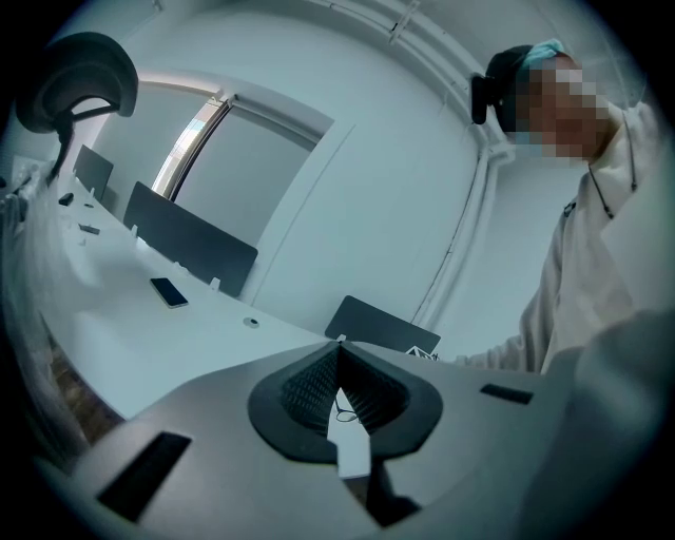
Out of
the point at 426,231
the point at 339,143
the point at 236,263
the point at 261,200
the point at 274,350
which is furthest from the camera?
the point at 426,231

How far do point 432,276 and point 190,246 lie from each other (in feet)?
4.618

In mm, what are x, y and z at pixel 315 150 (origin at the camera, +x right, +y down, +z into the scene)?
(-111, -566, 687)

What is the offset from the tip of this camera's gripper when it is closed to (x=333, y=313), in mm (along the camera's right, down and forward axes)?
(-33, 221, 751)

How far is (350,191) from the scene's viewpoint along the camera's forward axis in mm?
790

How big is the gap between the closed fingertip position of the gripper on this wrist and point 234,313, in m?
0.617

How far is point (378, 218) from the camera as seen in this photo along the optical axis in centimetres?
85.5

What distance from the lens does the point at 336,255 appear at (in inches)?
32.29

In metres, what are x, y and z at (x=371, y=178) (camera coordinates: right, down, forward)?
(0.185, -0.475, 0.812)

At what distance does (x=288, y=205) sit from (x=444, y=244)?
106.3cm

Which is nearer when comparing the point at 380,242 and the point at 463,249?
the point at 380,242

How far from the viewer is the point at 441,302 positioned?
103.3cm

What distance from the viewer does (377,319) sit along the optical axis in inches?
30.70

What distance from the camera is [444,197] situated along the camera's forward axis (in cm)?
98.0

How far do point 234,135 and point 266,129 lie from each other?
8.00 inches

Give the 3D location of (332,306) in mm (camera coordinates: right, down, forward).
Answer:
(-30, 230, 853)

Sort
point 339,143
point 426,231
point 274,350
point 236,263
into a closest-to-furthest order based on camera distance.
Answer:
point 274,350 → point 236,263 → point 339,143 → point 426,231

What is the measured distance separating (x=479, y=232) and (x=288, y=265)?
4.770ft

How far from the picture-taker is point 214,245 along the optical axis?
1.856 feet

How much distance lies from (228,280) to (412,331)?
100.0 centimetres

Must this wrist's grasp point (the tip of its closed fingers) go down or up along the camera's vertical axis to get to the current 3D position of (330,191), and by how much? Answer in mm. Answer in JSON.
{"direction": "up", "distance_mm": 423}

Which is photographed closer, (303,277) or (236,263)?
(236,263)

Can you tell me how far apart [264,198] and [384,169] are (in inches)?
28.22

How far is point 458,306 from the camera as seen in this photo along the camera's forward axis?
101.3 centimetres

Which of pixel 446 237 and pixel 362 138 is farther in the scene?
pixel 446 237

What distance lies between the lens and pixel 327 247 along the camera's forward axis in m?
0.799

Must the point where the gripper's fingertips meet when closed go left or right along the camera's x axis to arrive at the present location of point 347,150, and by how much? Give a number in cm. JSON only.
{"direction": "right", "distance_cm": 4.2}
